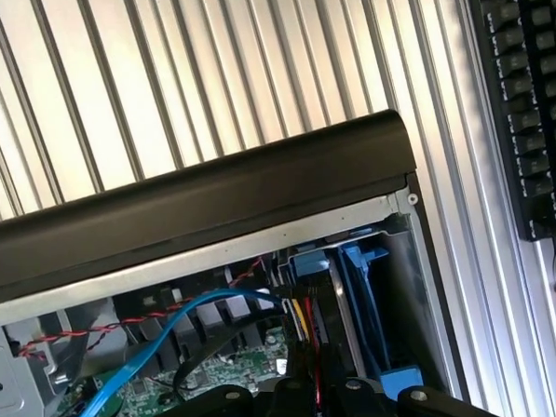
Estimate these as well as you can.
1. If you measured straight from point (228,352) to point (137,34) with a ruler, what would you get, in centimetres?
28.5
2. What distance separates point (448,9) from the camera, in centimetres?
32.9
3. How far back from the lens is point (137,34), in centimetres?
33.5
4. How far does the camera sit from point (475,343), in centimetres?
35.5
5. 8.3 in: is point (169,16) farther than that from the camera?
Yes.
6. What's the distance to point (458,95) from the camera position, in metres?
0.335
